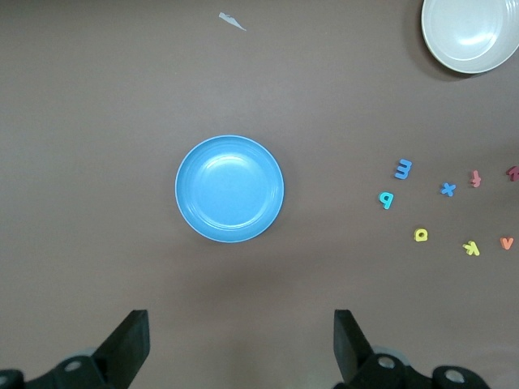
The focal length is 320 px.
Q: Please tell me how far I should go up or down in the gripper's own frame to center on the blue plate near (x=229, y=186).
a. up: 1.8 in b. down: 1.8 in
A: a. up: 1.8 in
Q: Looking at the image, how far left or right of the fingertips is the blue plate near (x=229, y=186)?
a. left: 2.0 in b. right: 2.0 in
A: a. left: 2.0 in
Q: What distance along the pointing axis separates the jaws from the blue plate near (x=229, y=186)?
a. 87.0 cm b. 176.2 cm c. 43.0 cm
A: c. 43.0 cm
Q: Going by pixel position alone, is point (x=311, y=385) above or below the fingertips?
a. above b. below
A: b. below
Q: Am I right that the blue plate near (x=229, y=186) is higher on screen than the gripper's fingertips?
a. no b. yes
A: b. yes
